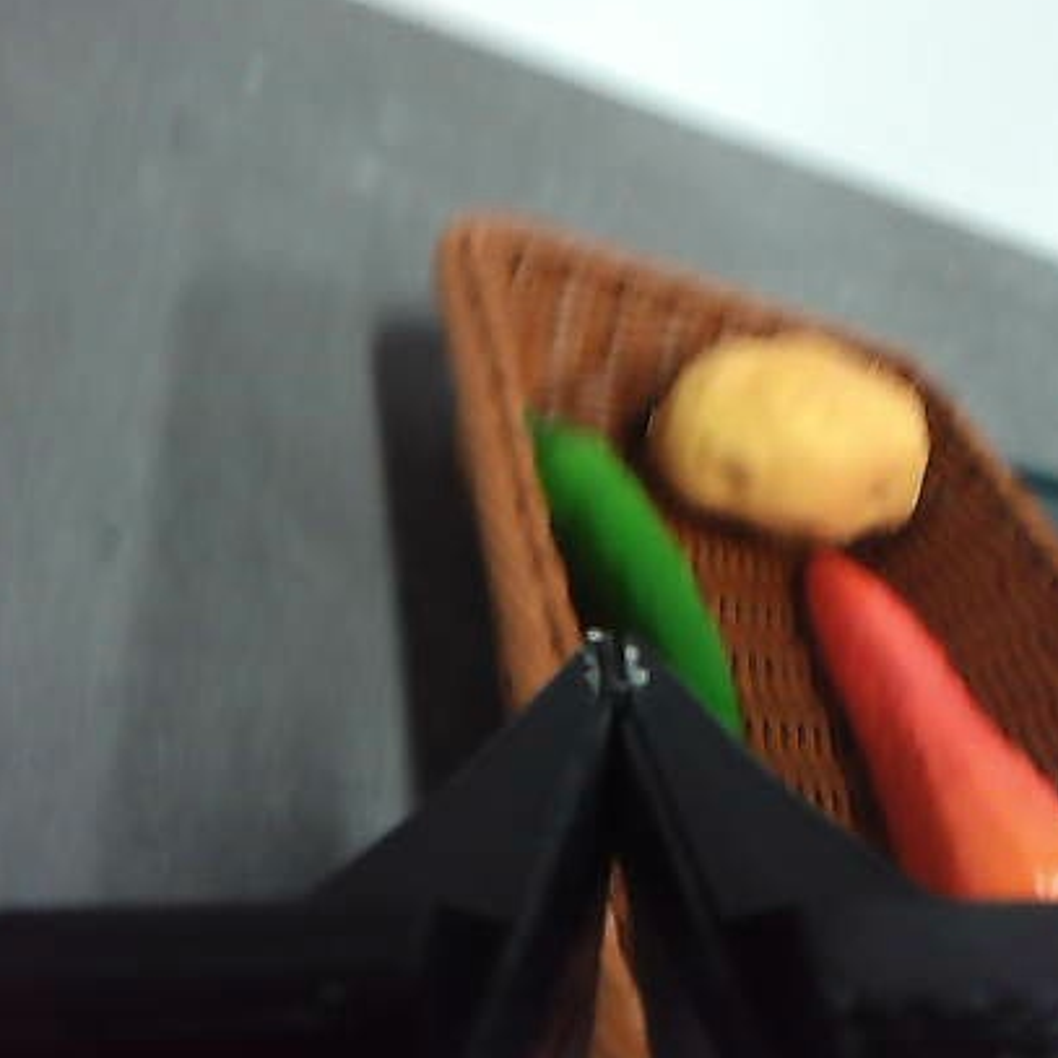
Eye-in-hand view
| depth at the rounded yellow-brown potato | 0.346 m. |
| the rounded yellow-brown potato_width | 0.089 m. |
| true distance the rounded yellow-brown potato at (791, 440) to the glossy green vegetable at (635, 567) | 0.077 m. |
